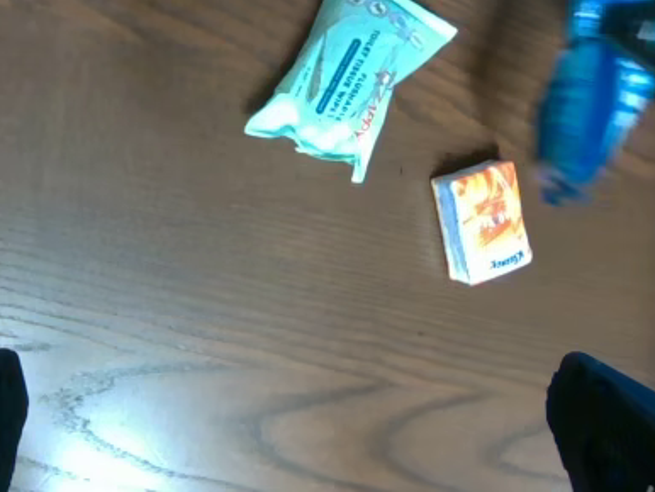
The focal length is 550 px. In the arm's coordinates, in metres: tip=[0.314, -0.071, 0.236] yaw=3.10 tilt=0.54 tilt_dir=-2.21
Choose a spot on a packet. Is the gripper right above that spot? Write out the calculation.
Packet: pixel (379, 34)
Going straight down, the gripper lands at: (149, 237)
Offset right in the image ~ 0.127 m
Offset up in the image ~ 0.121 m
Image right, in the arm's axes = (cos(yaw), sin(yaw)) = (cos(3.10), sin(3.10)) = (-0.999, 0.042)
Image up, in the arm's axes = (-sin(yaw), cos(yaw)) = (-0.042, -0.999)
Move = offset right * image right + offset up * image up = 0.127 * (-0.999, 0.042) + 0.121 * (-0.042, -0.999) = (-0.132, -0.116) m
Target = tip + move = (0.314, -0.071) + (-0.132, -0.116) = (0.182, -0.187) m
Length of the move = sqrt((-0.132)**2 + (-0.116)**2) = 0.176 m
Lined up (within 0.02 m)? 0.176 >= 0.02, so no
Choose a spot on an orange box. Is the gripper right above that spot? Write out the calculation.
Orange box: pixel (477, 195)
Going straight down, the gripper lands at: (149, 237)
Offset right in the image ~ 0.207 m
Offset up in the image ~ 0.026 m
Image right, in the arm's axes = (cos(yaw), sin(yaw)) = (cos(3.10), sin(3.10)) = (-0.999, 0.042)
Image up, in the arm's axes = (-sin(yaw), cos(yaw)) = (-0.042, -0.999)
Move = offset right * image right + offset up * image up = 0.207 * (-0.999, 0.042) + 0.026 * (-0.042, -0.999) = (-0.208, -0.017) m
Target = tip + move = (0.314, -0.071) + (-0.208, -0.017) = (0.106, -0.088) m
Length of the move = sqrt((-0.208)**2 + (-0.017)**2) = 0.209 m
Lined up (within 0.02 m)? 0.209 >= 0.02, so no
